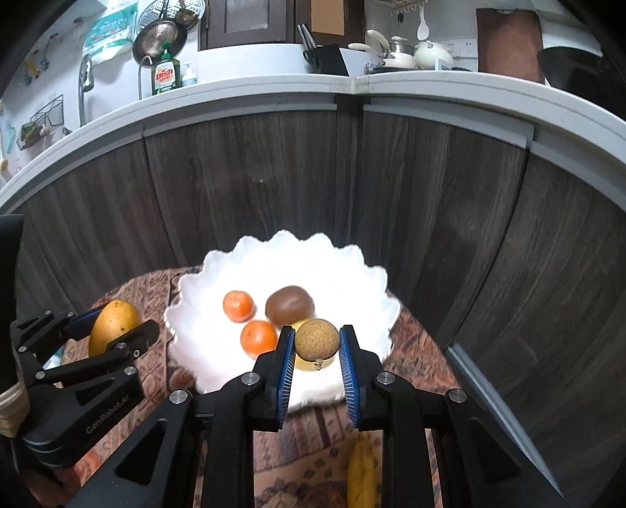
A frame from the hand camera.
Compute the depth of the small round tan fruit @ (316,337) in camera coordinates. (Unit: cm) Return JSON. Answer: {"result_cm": 11.2}
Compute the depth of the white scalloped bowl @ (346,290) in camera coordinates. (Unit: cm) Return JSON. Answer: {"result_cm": 34.3}
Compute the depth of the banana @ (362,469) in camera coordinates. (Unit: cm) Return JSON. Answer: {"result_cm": 15.5}
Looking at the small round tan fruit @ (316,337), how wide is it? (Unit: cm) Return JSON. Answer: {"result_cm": 2.3}
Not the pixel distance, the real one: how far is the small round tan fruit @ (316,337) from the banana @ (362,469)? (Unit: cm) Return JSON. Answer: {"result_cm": 15.5}
